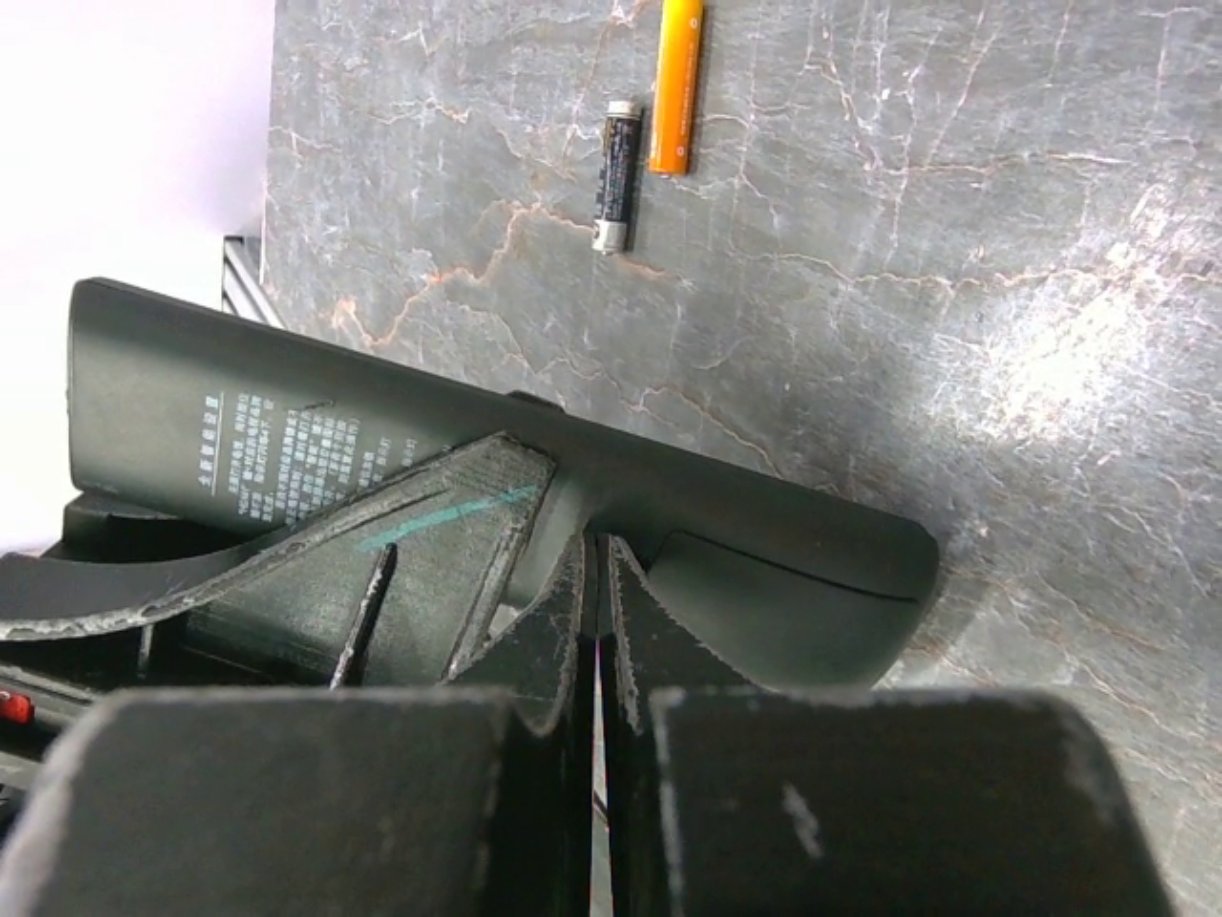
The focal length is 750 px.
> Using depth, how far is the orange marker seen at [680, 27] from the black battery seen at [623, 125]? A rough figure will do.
3 centimeters
